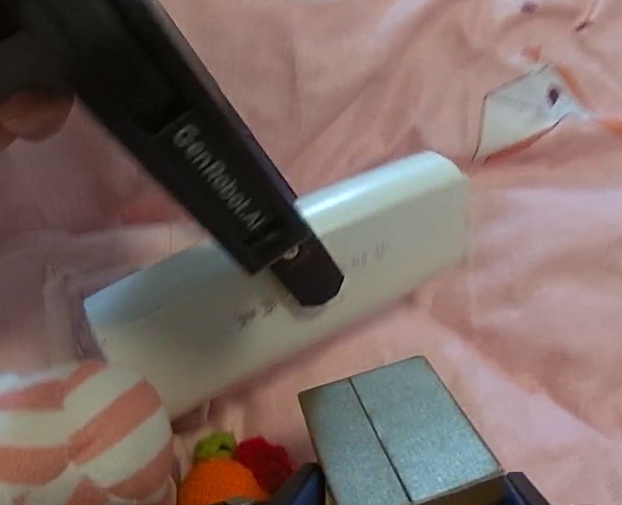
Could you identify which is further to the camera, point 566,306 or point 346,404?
point 566,306

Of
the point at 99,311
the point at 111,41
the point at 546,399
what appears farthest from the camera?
the point at 546,399

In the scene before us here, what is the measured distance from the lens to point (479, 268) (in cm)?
28.8

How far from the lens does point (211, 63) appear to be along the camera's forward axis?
0.886 feet

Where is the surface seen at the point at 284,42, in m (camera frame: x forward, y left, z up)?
(0.279, 0.017, 0.112)

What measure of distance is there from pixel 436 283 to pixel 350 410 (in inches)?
6.30

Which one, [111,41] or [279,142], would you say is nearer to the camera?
[111,41]

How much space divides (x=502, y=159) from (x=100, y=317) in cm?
24.8

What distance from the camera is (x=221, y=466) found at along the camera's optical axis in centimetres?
21.7

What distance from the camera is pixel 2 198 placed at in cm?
23.0

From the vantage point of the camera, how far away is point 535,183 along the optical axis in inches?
12.65

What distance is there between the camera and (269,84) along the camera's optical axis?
282 millimetres

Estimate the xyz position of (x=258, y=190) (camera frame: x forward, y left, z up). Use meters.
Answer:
(0.142, 0.014, 0.016)

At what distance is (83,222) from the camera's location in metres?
0.259

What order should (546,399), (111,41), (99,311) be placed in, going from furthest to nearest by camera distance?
1. (546,399)
2. (99,311)
3. (111,41)

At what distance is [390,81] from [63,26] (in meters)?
0.238

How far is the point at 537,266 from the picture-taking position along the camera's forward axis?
11.36 inches

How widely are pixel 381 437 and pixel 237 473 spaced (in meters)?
0.114

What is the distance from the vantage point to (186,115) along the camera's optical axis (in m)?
0.118

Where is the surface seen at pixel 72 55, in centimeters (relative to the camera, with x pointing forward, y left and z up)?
(9.9, 4.8, 4.1)

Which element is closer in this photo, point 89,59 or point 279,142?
point 89,59

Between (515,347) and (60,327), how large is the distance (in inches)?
8.67

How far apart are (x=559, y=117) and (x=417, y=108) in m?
0.099
